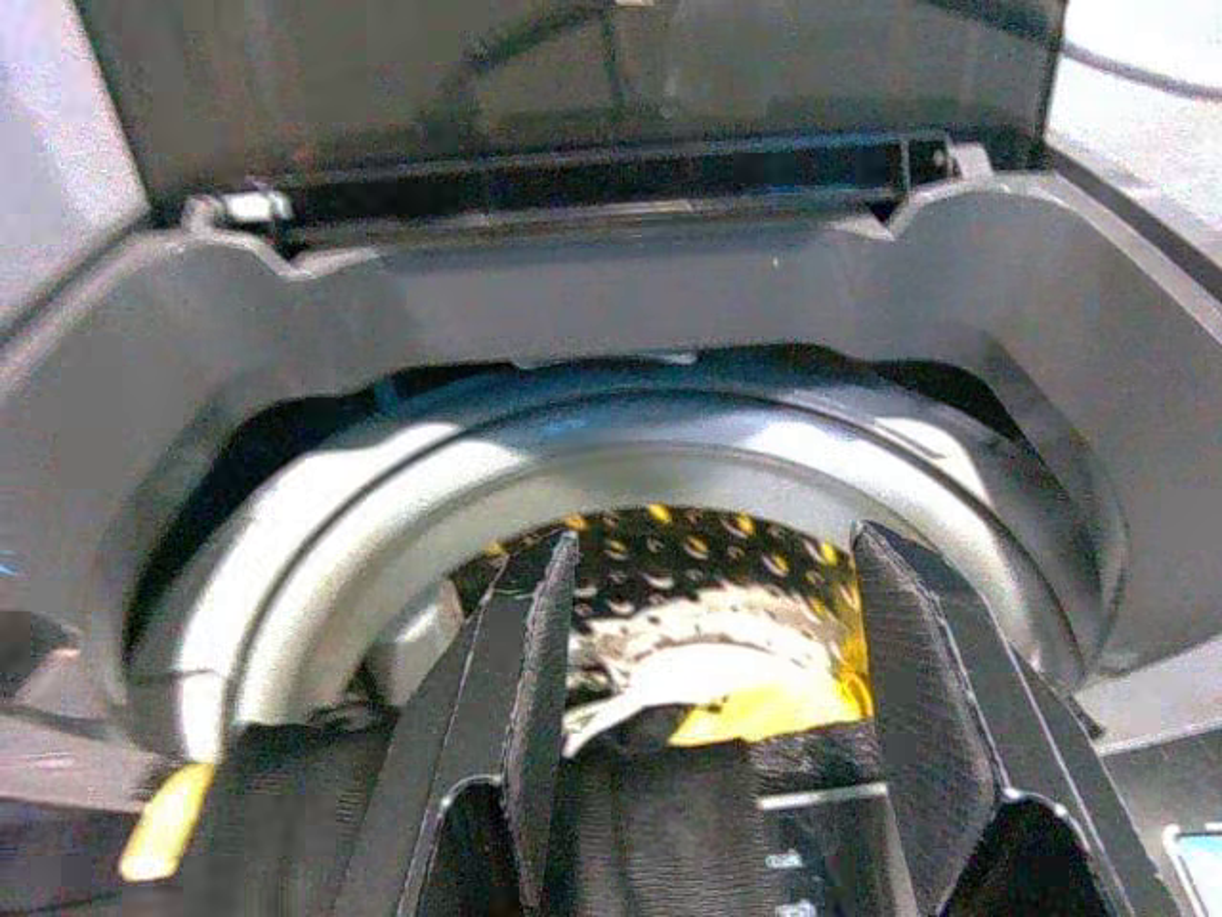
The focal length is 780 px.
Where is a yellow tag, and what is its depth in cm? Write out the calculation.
Pixel: (159, 841)
Edges: (141, 880), (190, 764)
Apparent span = sqrt((190 - 141)**2 + (880 - 764)**2) = 126 px
Real span ~ 2.3 cm
Depth = focal length * real span / apparent span = 780 * 2.3 / 126 = 14.2 cm
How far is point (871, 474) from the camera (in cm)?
45.4
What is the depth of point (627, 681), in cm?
72.9
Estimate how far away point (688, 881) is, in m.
0.121
